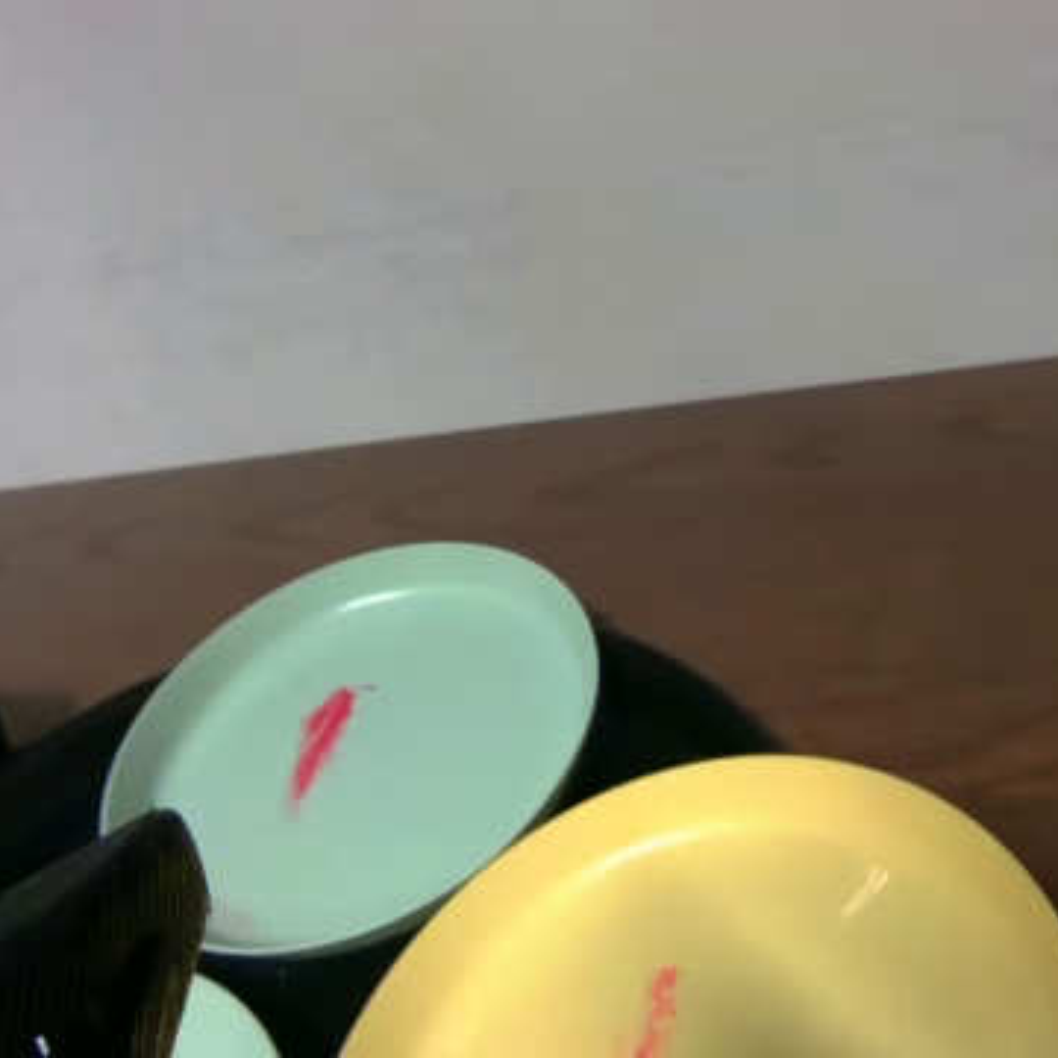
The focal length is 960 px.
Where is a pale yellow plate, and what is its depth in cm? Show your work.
Pixel: (765, 906)
Edges: (445, 906), (1050, 906)
Size in the image = 1050 - 445 = 605 px
Actual size ≈ 16.5 cm
Distance from the camera = focal length * actual size / size in the image = 960 * 16.5 / 605 = 26.2 cm
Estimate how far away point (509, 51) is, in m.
0.500
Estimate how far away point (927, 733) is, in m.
0.342
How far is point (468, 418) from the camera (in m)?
0.617
